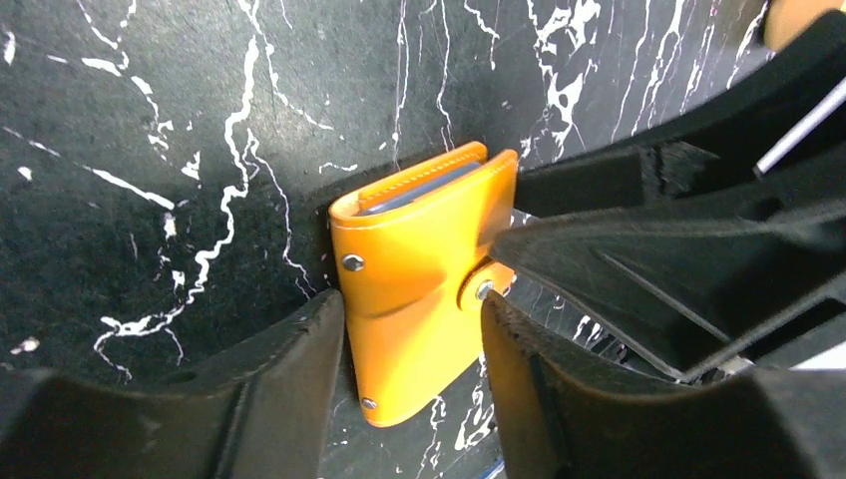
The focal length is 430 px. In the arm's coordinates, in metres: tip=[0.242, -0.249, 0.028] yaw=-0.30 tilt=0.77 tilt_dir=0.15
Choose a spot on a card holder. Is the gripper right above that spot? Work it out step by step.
Card holder: at (419, 289)
Going straight down, the gripper lands at: (408, 294)
Gap right in the image ≈ 0.004 m
Gap up in the image ≈ 0.000 m
Image right, in the arm's axes = (cos(yaw), sin(yaw)) = (cos(-0.30), sin(-0.30)) = (0.955, -0.296)
Image up, in the arm's axes = (-sin(yaw), cos(yaw)) = (0.296, 0.955)
Move = gap right * image right + gap up * image up = 0.004 * (0.955, -0.296) + 0.000 * (0.296, 0.955) = (0.004, -0.001) m
Target = tip + move = (0.242, -0.249) + (0.004, -0.001) = (0.246, -0.250) m
Length of the move = sqrt(0.004^2 + (-0.001)^2) = 0.004 m
Lined up (within 0.02 m)? 0.004 < 0.02, so yes
